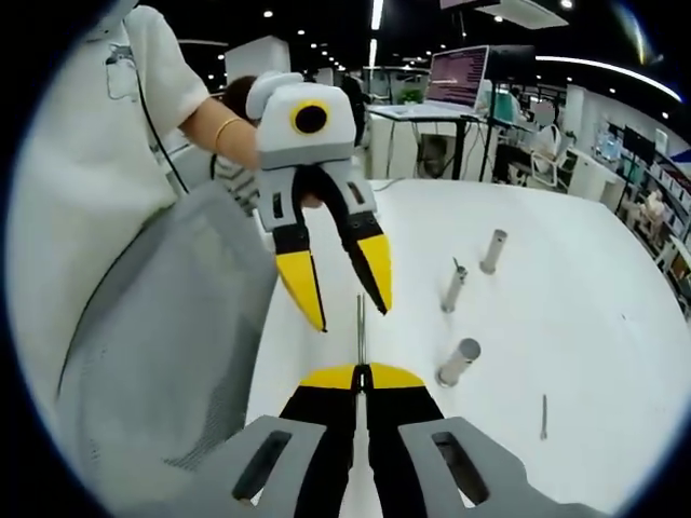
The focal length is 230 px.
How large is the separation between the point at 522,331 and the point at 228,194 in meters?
0.414

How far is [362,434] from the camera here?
0.513 ft

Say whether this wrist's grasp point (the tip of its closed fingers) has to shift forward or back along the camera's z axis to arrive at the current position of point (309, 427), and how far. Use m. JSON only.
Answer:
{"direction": "back", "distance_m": 0.073}

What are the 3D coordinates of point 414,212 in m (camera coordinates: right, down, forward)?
(0.109, -0.097, 0.417)

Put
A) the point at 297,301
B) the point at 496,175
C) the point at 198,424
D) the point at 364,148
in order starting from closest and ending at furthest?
1. the point at 297,301
2. the point at 198,424
3. the point at 496,175
4. the point at 364,148

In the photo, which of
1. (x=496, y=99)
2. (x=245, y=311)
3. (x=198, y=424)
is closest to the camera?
(x=198, y=424)

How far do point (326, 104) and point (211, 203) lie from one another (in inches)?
7.95

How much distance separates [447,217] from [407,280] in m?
0.187

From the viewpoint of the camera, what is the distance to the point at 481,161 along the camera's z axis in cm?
169.0

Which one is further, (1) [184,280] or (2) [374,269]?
(1) [184,280]

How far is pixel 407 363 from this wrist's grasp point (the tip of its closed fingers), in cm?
10.0

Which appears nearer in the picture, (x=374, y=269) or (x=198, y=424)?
(x=374, y=269)

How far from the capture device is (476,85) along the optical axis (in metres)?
0.423

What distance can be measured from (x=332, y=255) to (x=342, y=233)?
182mm

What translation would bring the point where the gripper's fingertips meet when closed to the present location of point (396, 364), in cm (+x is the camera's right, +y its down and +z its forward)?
(3.5, 3.7, 8.1)

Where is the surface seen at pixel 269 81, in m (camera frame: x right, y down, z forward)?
(-0.067, -0.140, 0.125)

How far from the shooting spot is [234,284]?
0.265 m

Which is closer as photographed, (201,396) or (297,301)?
(297,301)

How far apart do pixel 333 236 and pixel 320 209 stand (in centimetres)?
10.0

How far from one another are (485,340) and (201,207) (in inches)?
14.49

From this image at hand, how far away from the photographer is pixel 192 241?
0.218m

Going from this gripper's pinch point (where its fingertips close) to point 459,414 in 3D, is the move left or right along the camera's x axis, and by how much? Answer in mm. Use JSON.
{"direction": "right", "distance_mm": 90}

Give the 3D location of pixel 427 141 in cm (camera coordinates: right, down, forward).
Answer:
(68.7, -118.7, 194.0)

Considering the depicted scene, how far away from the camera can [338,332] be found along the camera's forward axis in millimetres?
238

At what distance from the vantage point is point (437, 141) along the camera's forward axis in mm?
1930

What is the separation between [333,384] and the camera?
8.4cm

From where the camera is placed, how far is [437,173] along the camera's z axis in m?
2.157
